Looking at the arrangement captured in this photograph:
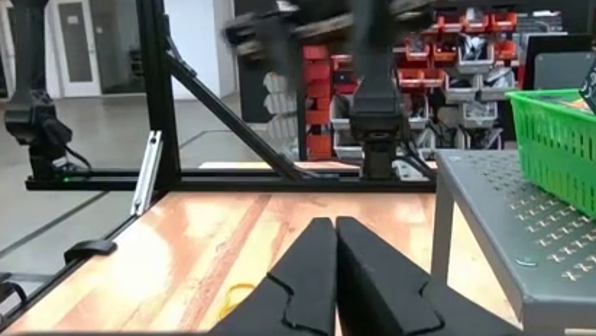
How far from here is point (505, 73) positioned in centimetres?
213.6

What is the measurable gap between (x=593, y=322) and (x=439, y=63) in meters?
2.15

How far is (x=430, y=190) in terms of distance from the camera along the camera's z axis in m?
0.74

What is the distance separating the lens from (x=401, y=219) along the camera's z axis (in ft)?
2.14

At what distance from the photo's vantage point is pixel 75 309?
0.46 metres

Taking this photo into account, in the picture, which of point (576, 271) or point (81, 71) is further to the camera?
point (81, 71)

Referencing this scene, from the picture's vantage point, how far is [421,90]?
226.8cm

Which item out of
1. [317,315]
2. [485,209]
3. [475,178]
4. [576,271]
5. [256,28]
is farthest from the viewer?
[256,28]

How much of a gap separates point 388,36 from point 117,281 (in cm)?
38.3

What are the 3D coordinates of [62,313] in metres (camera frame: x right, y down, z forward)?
(-0.233, 0.144, 0.459)

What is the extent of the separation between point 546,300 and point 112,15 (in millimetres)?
5069

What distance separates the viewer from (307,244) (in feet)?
0.29

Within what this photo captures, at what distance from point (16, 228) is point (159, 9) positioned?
8.621 ft

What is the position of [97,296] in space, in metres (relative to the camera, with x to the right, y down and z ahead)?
(-0.210, 0.134, 0.486)

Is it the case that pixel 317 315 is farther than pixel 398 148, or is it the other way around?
pixel 398 148

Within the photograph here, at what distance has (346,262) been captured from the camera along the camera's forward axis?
0.08 metres

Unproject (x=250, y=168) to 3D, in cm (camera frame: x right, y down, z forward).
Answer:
(-8.4, 0.1, 83.1)

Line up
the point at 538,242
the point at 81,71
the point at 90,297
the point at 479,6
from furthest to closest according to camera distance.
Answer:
the point at 81,71 → the point at 479,6 → the point at 90,297 → the point at 538,242

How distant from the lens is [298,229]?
63.4cm

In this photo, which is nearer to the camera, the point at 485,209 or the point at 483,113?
the point at 485,209

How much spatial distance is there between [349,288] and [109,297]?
1.531 feet

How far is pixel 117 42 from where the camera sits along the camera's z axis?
182.22 inches

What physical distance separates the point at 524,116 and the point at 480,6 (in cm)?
200.3
